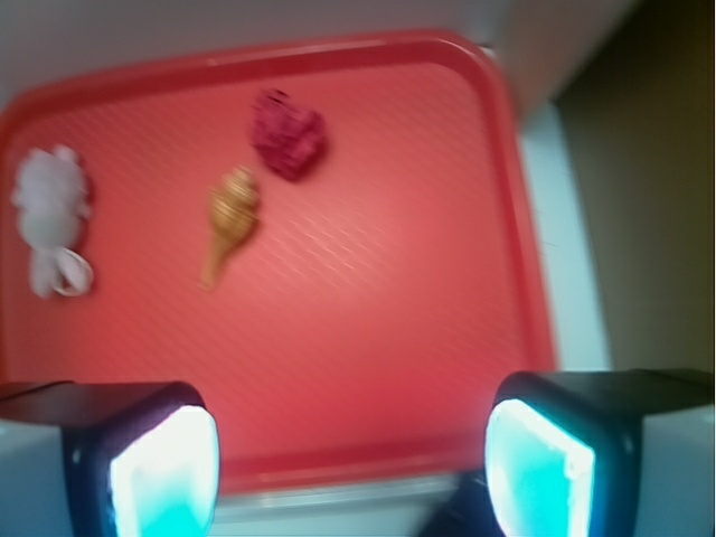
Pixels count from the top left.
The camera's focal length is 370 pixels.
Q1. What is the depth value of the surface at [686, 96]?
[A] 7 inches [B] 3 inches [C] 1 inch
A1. A

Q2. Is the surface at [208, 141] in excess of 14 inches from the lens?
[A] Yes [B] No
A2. B

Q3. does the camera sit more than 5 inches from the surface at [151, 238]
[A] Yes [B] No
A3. A

